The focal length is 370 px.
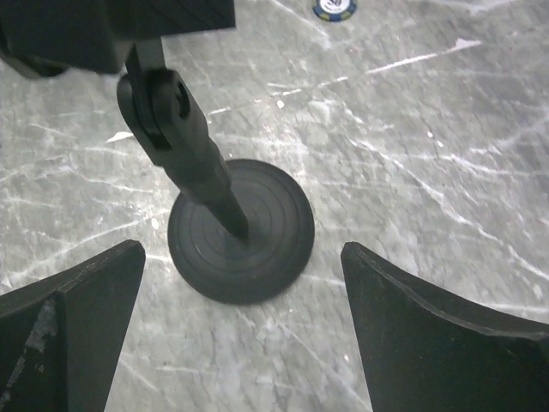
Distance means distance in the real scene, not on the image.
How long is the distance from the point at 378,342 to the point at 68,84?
35.3 cm

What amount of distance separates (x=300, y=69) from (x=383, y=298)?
262 mm

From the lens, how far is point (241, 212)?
0.771 ft

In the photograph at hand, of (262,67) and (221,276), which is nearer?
(221,276)

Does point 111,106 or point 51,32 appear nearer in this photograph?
point 51,32

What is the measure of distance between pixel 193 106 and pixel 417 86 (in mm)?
246

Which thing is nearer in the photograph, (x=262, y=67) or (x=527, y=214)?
(x=527, y=214)

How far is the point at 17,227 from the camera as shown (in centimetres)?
29.7

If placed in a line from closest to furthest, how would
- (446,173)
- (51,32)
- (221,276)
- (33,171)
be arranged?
(51,32) → (221,276) → (446,173) → (33,171)

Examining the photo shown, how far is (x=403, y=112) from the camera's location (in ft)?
0.998

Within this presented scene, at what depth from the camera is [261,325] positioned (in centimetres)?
26.3

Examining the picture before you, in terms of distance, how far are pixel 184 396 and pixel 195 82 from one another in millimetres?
251

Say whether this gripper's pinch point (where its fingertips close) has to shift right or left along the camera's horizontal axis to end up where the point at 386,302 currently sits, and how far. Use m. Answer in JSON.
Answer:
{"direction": "right", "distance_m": 0.044}

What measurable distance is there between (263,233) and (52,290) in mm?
186

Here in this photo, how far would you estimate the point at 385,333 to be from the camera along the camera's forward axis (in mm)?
102

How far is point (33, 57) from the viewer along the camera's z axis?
0.058 m

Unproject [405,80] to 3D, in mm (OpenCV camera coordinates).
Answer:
(108, -104, 313)

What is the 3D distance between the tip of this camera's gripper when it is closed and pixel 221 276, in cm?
12.1

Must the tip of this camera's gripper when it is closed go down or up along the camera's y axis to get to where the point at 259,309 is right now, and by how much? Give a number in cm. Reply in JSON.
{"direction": "down", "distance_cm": 5.6}

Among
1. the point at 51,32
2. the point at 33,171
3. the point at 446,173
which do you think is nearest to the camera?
the point at 51,32

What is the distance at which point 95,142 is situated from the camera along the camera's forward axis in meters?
0.315

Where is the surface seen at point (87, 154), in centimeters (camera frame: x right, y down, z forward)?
(-16.2, -4.4, 31.2)

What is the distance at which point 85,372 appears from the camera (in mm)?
98

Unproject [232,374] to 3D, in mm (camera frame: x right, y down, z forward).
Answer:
(-29, 116, 255)

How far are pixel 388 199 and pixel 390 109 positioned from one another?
0.077 meters

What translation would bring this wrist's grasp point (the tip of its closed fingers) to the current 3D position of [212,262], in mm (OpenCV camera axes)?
(-31, 22, 117)

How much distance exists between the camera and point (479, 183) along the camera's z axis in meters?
0.284
